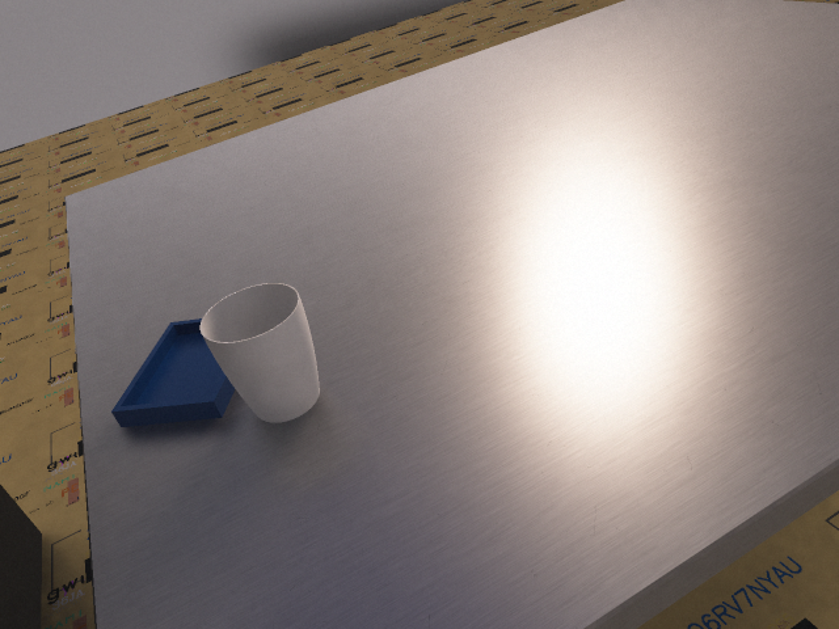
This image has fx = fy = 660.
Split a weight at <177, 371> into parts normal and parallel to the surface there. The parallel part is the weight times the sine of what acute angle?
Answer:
0°
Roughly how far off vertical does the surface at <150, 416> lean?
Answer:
0°
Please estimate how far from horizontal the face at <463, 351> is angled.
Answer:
0°
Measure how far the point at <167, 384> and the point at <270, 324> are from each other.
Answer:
4.7 in
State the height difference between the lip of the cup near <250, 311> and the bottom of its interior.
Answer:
3.1 in
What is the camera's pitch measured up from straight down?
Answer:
56°
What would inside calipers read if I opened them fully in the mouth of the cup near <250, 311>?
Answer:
2.8 in
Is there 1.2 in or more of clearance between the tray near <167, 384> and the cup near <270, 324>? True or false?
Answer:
false
